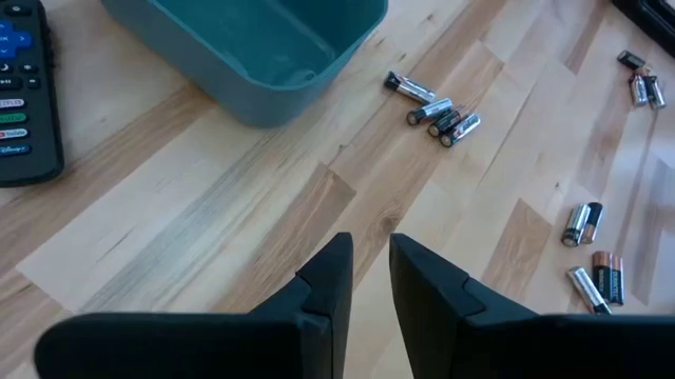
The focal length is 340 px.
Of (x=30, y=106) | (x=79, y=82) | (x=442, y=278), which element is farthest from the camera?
(x=79, y=82)

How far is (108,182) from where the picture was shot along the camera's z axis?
225 millimetres

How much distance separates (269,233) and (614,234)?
36.9 cm

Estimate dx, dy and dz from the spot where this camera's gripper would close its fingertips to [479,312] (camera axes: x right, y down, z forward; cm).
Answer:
(1.4, 0.2, -4.9)

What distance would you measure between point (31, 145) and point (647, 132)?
0.64 metres

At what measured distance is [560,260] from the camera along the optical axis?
13.06 inches

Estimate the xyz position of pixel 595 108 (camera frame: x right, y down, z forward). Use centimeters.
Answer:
(32.4, -10.8, 43.0)

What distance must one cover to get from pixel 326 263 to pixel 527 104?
396 millimetres

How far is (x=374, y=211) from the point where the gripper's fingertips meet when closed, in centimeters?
17.4

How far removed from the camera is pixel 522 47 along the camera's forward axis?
42.2 cm

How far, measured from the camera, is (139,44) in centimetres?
26.2

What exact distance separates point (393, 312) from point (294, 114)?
6.60 inches

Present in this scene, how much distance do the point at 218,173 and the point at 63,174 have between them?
9.5 centimetres

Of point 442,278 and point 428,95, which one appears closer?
point 442,278

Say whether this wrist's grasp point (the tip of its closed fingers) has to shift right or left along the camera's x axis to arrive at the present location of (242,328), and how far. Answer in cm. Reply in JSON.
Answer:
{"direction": "left", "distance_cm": 2.0}

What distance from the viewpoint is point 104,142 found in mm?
232

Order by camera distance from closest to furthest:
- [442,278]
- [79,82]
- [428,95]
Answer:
1. [442,278]
2. [79,82]
3. [428,95]

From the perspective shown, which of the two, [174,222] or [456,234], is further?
[456,234]

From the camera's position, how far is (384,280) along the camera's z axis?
0.874ft

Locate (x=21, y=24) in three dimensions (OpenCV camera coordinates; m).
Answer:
(-0.207, -0.110, 0.220)

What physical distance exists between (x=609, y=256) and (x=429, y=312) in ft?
1.21

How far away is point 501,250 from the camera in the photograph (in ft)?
1.02

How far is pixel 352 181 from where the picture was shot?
0.934 feet

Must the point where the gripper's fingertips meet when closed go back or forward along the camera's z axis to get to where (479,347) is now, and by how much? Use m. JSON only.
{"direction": "back", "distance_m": 0.058}

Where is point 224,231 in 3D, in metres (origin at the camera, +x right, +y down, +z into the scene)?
(-0.082, 0.026, 0.239)

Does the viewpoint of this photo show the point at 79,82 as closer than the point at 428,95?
Yes

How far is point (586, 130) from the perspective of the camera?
41.0 centimetres
